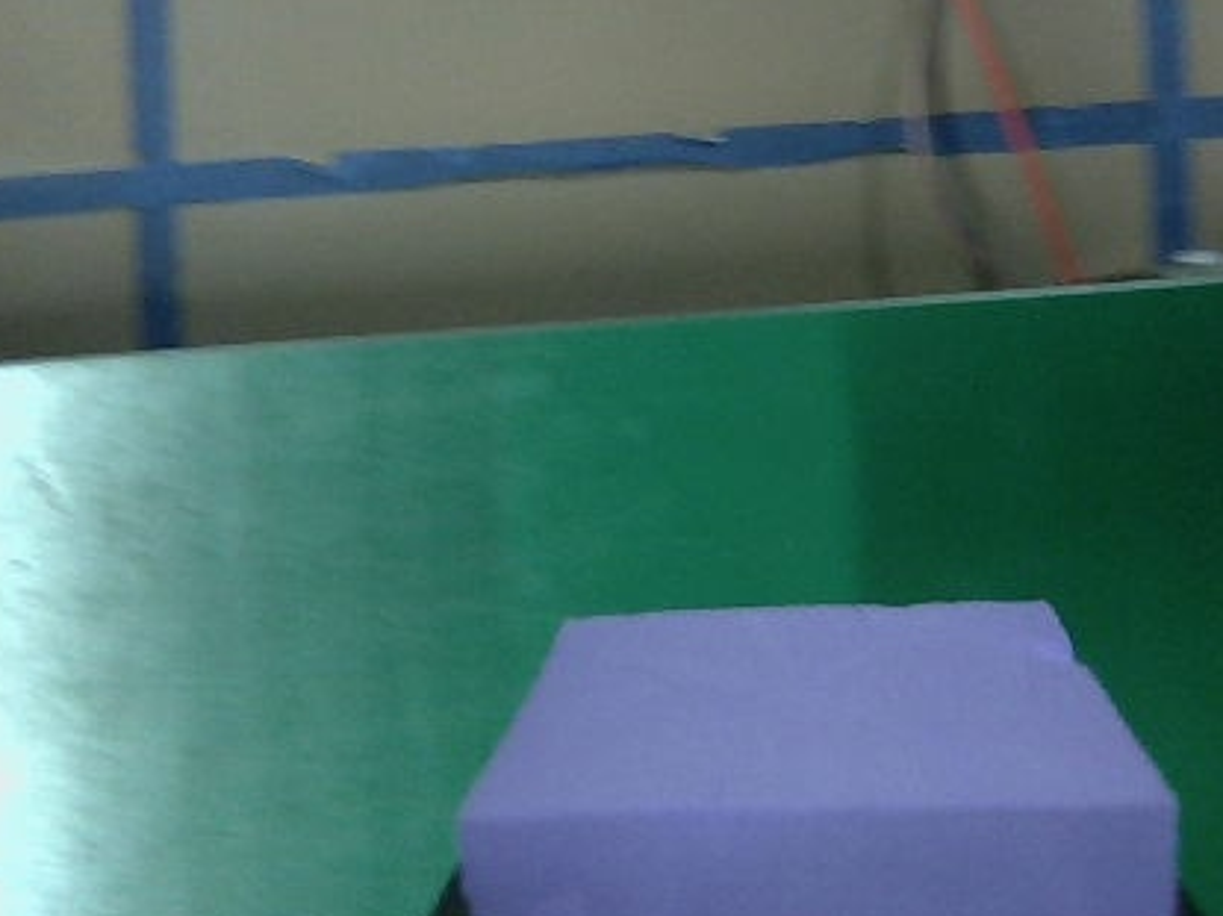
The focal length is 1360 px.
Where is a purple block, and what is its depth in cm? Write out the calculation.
Location: (776, 840)
Endpoints: (461, 839), (1174, 839)
Apparent size = 1174 - 461 = 713 px
True size ≈ 6.1 cm
Distance from the camera = focal length · true size / apparent size = 1360 · 6.1 / 713 = 11.6 cm
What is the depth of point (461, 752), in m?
0.255
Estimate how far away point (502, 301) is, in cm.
32.3
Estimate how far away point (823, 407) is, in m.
0.255
